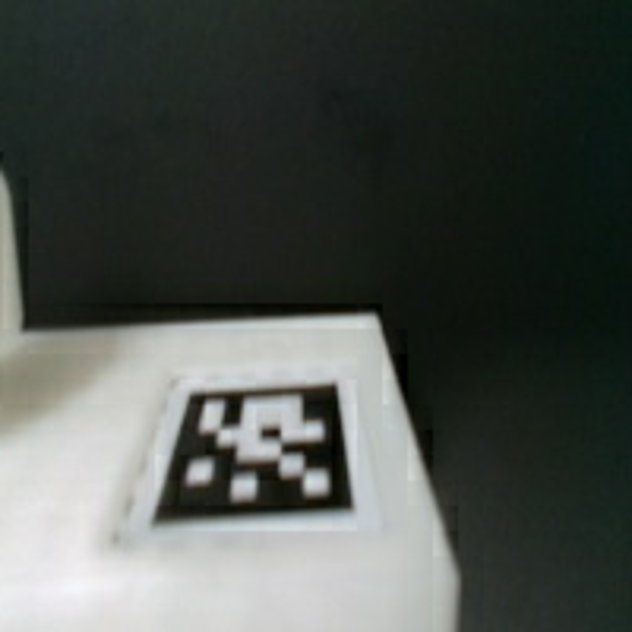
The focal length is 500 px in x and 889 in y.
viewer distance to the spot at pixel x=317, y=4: 0.085 m
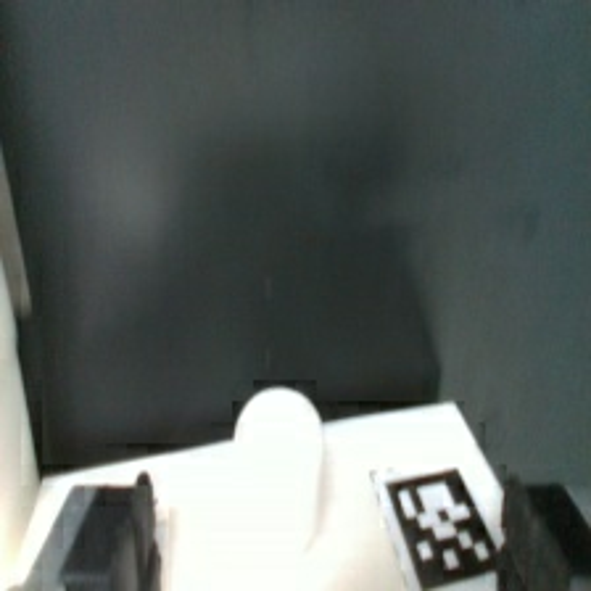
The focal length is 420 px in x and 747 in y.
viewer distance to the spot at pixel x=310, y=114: 0.101 m
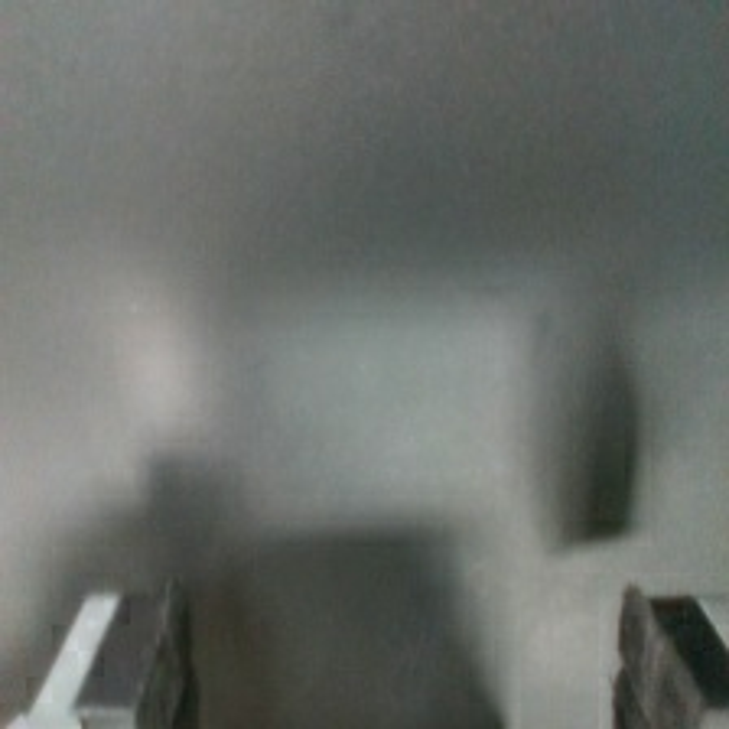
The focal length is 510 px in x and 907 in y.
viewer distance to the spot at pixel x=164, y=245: 0.083 m
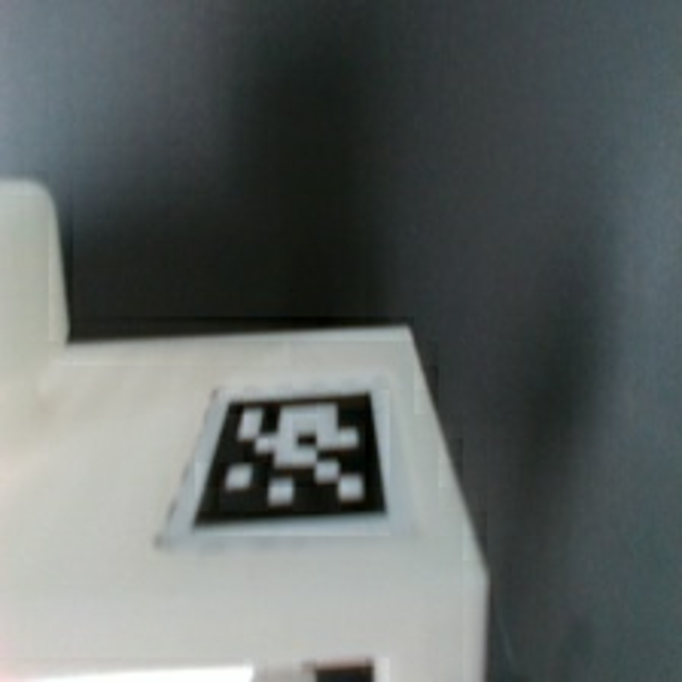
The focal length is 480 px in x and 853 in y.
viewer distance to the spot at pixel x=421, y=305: 0.102 m
